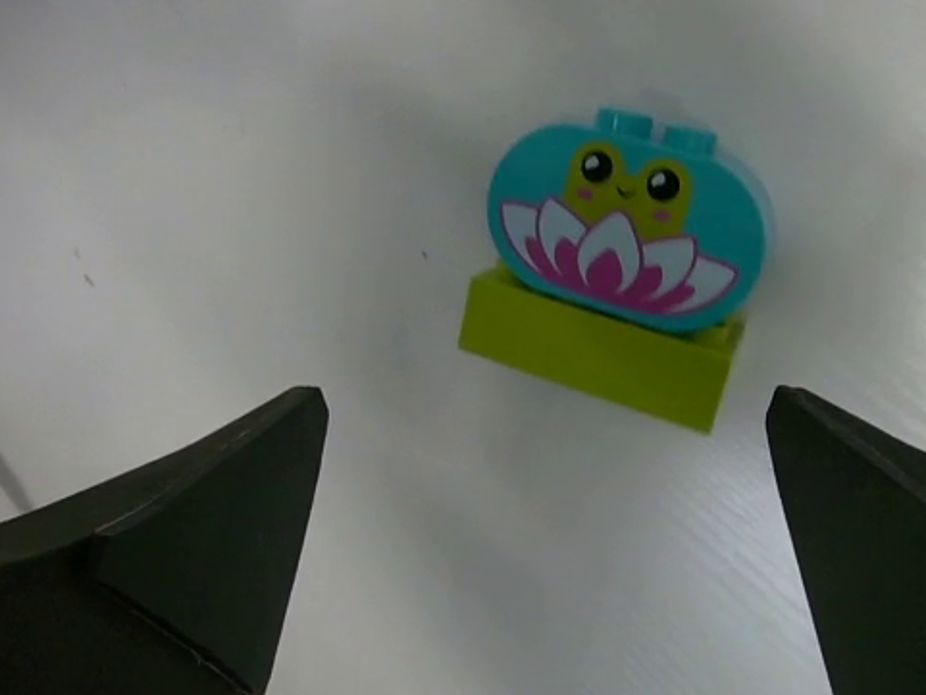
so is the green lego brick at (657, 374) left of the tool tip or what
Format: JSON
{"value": false}

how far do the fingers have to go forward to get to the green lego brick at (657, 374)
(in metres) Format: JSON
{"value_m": 0.015}

